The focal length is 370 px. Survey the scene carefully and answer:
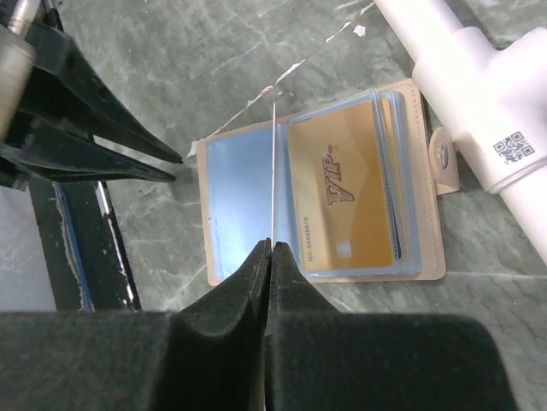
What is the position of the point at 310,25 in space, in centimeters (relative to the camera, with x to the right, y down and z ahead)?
(2.3, -11.2, 22.9)

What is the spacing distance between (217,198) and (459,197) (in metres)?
0.15

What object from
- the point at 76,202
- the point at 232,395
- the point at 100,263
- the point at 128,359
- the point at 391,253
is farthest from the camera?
the point at 76,202

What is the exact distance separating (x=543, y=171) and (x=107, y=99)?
0.713ft

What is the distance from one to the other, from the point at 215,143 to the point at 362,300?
0.464ft

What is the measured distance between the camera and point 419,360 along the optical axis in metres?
0.03

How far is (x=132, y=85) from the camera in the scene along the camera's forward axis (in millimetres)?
329

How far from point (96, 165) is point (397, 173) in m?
0.17

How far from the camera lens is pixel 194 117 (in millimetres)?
284

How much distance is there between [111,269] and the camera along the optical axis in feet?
1.11

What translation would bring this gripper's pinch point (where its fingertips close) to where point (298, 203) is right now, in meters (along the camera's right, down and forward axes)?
(0.015, -0.019, 0.065)

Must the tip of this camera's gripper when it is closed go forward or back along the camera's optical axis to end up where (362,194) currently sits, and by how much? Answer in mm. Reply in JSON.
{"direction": "forward", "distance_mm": 43}

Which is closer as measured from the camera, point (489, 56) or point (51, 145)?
point (489, 56)

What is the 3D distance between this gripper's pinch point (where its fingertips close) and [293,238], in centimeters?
6.7

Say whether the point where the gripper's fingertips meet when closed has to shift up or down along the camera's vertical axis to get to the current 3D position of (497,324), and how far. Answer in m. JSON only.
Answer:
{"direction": "down", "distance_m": 0.038}

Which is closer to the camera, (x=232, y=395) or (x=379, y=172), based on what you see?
(x=232, y=395)

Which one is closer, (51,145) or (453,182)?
(453,182)

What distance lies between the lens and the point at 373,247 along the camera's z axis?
188 mm

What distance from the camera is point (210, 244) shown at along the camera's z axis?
0.849 feet

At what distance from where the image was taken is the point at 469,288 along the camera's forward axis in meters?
0.17

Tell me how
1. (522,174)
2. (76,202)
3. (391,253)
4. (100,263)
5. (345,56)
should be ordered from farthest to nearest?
(76,202) → (100,263) → (345,56) → (391,253) → (522,174)

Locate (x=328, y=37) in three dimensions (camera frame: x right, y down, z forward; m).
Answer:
(0.033, -0.101, 0.222)

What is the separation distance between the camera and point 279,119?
0.23 metres

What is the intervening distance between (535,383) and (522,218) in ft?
0.25

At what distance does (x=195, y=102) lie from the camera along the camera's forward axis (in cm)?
28.4

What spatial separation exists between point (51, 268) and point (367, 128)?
1.174 feet

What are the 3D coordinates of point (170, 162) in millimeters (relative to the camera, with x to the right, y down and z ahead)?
(-75, -32, 274)
